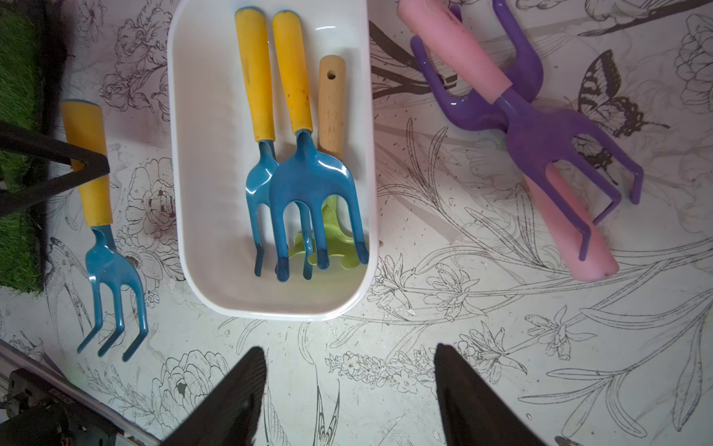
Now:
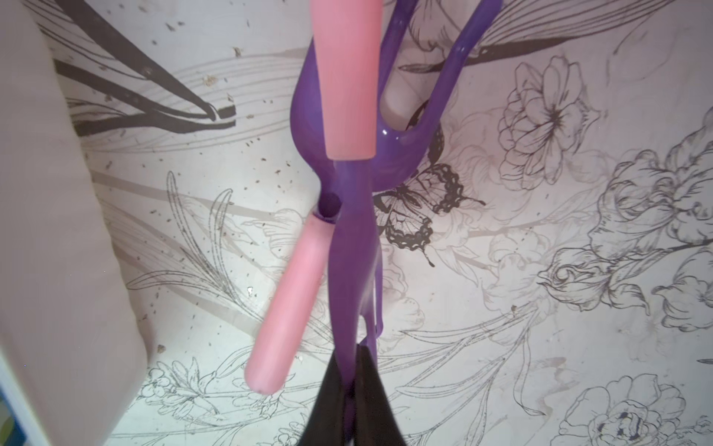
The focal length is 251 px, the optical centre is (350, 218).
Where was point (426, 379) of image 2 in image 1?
[615, 304]
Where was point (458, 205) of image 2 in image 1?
[639, 129]
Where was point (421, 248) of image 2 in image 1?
[603, 167]
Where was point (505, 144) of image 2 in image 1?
[685, 75]
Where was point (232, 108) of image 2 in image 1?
[455, 76]
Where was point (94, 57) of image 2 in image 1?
[382, 59]
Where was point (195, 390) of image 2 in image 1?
[397, 283]
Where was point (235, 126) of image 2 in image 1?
[455, 87]
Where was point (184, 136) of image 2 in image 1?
[422, 96]
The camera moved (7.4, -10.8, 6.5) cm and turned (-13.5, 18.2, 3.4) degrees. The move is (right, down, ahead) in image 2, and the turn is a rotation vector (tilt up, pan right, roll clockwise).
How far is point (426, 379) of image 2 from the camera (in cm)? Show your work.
Match in image 1: (615, 304)
Lens distortion: small, but non-square pixels can throw off triangulation
Estimated depth: about 17.8 cm
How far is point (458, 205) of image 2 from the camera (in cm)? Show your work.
Match in image 1: (639, 129)
Lens distortion: small
Without the rotation = (639, 129) rotated by (13.5, -18.2, -3.4) degrees = (513, 76)
Disparity in y = 76 - 205 = -129 px
Pixels from centre = 76 - 218 = -142 px
Depth = (focal length * move down - pixels from centre * move ahead) / disparity = (251 * (-10.8) - (-142) * 6.5) / (-129) = (-2710.8 - (-923)) / (-129) = -1787.8 / (-129) = 13.9 cm
